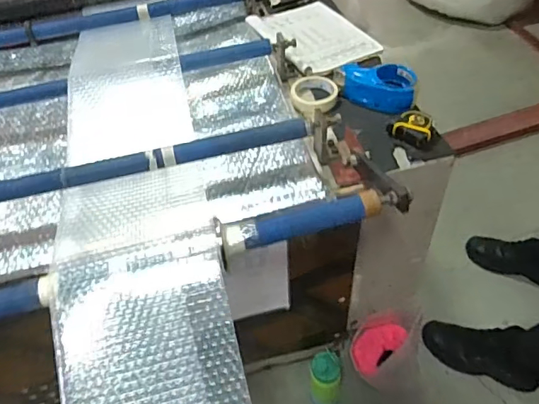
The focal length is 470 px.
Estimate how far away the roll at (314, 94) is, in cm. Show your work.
Edges: (289, 96), (338, 96)
True span ≈ 10.3 cm
Span in the image = 338 - 289 = 49 px
Depth = focal length × true span / span in the image = 470 × 10.3 / 49 = 98.8 cm
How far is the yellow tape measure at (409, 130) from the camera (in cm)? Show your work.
Edges: (391, 122), (430, 147)
True span ≈ 8.7 cm
Span in the image = √((430 - 391)² + (147 - 122)²) = 46 px
Depth = focal length × true span / span in the image = 470 × 8.7 / 46 = 88.9 cm
